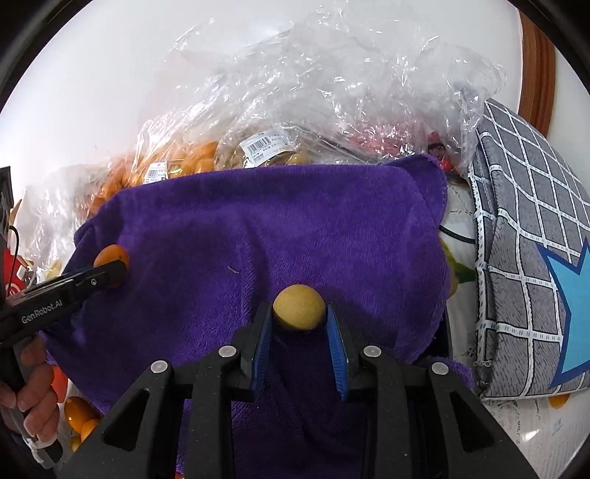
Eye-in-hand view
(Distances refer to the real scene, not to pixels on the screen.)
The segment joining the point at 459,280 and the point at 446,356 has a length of 79 millimeters.
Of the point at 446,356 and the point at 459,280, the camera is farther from the point at 459,280.
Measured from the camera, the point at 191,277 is 157 millimeters away.
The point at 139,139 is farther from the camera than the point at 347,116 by 58 millimeters.
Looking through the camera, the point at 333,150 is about 196 millimeters away.
